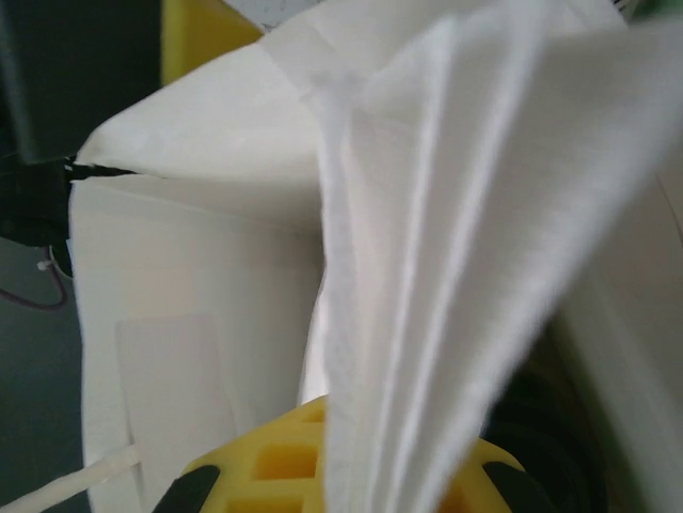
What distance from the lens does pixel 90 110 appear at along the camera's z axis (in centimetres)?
10.4

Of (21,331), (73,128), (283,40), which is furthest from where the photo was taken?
(21,331)

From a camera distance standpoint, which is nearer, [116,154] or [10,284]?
[116,154]

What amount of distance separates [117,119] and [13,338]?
0.533 metres

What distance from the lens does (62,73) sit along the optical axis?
9.7 cm

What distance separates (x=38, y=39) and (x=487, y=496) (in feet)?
0.404

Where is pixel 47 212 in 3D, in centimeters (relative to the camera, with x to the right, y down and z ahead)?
(-23.6, -3.5, 32.8)

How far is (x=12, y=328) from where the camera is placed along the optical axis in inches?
19.30

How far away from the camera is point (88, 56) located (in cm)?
9.7

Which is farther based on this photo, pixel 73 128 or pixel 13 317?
pixel 13 317

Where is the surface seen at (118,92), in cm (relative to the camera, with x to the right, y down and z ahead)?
(-5.7, -4.1, 10.4)

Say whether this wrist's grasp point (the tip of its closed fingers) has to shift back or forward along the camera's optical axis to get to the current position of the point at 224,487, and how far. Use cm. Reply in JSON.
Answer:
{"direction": "back", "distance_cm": 3.6}

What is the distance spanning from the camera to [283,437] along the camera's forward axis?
0.072 m

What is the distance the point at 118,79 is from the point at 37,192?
0.288m

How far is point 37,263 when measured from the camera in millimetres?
488

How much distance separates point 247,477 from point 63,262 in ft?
1.682

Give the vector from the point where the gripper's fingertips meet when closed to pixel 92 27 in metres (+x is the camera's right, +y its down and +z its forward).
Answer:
(-0.059, -0.088, 0.001)

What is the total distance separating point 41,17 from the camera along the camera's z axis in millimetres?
89

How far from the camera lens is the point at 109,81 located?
10.2 centimetres

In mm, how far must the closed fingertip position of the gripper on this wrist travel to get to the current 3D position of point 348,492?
37

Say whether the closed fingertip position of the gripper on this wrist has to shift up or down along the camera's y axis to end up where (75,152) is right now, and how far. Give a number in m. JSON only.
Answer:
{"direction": "up", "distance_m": 0.063}

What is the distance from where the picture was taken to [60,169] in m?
0.336

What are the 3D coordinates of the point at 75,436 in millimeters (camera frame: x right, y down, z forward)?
(-297, 199, 454)

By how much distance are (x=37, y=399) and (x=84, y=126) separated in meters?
0.504

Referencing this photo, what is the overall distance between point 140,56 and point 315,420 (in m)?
0.095

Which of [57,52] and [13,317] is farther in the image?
[13,317]

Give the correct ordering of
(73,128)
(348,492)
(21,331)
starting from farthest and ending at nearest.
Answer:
(21,331)
(73,128)
(348,492)
